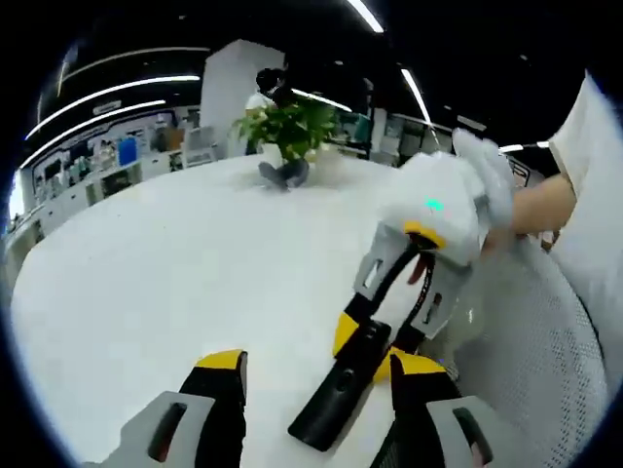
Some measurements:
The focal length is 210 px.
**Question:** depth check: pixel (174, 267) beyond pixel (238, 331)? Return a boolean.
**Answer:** True

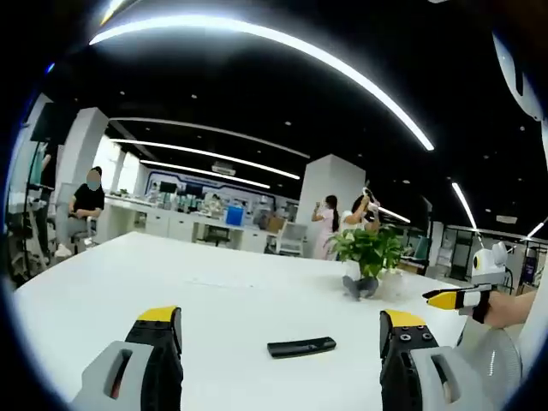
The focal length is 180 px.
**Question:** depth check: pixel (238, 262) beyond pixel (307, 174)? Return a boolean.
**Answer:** False

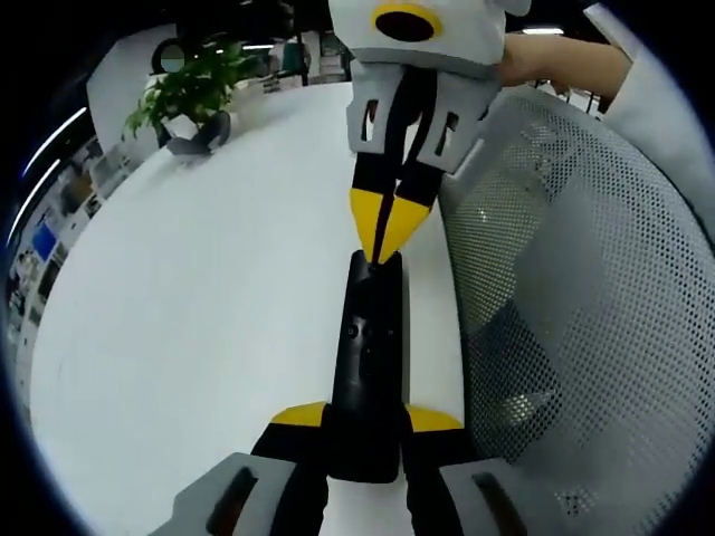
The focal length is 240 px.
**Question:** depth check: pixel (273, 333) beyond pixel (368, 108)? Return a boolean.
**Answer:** True

